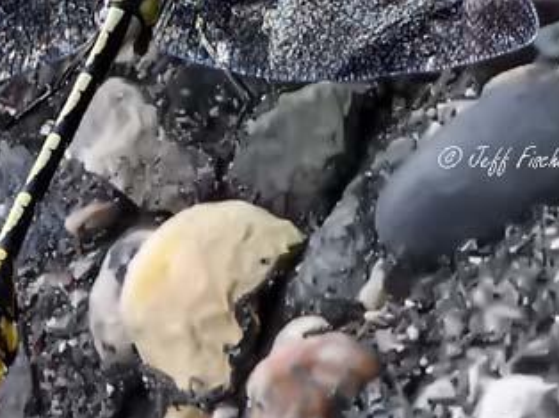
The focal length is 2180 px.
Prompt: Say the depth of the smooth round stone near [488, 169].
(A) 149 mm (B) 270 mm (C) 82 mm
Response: A

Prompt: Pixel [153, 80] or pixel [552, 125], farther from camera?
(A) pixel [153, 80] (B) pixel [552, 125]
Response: A

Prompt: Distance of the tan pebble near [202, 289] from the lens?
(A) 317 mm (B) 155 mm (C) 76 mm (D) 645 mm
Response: B

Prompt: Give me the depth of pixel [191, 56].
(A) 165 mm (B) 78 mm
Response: A

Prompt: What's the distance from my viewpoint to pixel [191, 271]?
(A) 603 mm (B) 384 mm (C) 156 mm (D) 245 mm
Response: C

